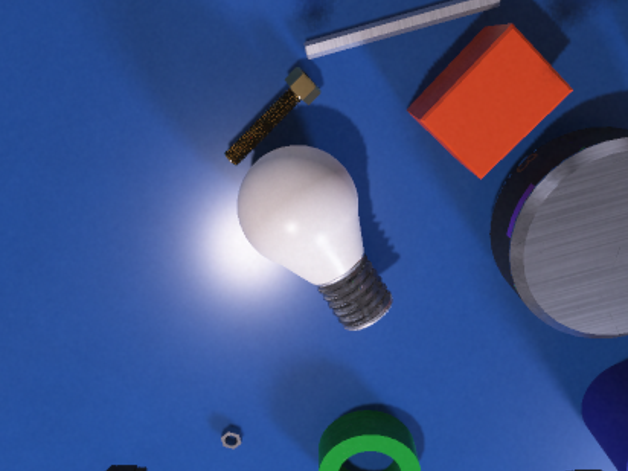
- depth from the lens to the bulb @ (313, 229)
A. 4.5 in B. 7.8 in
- B
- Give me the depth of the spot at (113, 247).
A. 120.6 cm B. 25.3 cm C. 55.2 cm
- B
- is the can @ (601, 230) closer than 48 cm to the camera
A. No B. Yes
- B
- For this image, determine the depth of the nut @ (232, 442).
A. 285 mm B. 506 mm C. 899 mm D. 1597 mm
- A
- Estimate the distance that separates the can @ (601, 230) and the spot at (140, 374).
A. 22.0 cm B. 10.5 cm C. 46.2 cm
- A
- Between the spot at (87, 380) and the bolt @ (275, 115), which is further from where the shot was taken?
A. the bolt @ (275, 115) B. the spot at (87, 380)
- B
